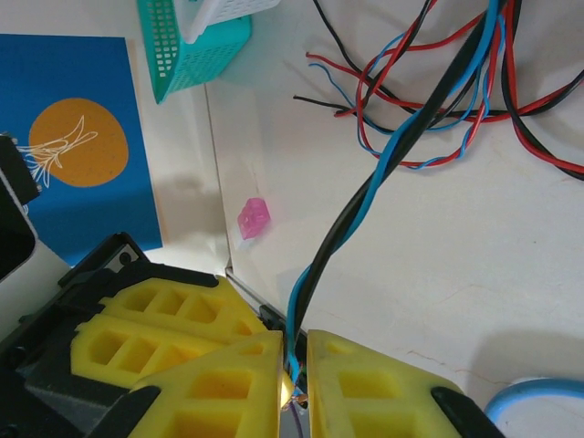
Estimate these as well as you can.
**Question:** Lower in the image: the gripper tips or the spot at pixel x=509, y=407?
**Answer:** In the image, the spot at pixel x=509, y=407 appears lower than the gripper tips.

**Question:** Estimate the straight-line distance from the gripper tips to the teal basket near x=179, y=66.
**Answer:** 17.1 in away.

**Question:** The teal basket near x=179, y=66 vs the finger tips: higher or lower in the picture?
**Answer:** In the picture, the teal basket near x=179, y=66 appears higher than the finger tips.

